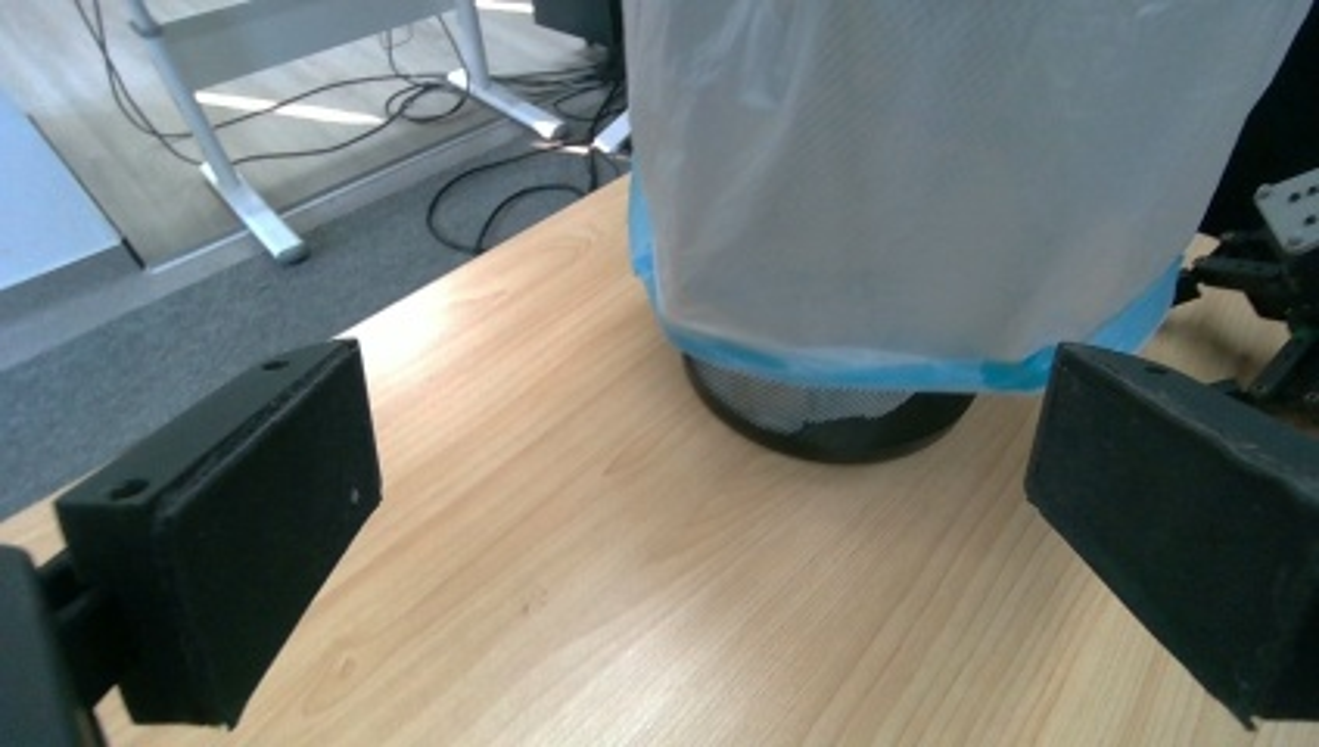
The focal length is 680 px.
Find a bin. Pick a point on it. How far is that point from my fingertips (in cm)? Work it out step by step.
Where the fingertips would meet: at (719, 385), depth ≈ 11.2 cm
Bin: at (934, 172), depth ≈ 21.6 cm
Forward = object depth - fingertip depth = 21.6 - 11.2 = 10.4 cm
Right of the fingertips ≈ 7.9 cm
Down from the fingertips ≈ -6.7 cm
Straight-line distance = sqrt(forward^2 + right^2 + down^2) = sqrt(10.4^2 + 7.9^2 + (-6.7)^2) = 14.7 cm
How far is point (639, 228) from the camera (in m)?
0.343
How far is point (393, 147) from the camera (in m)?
1.825
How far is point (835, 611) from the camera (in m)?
0.327
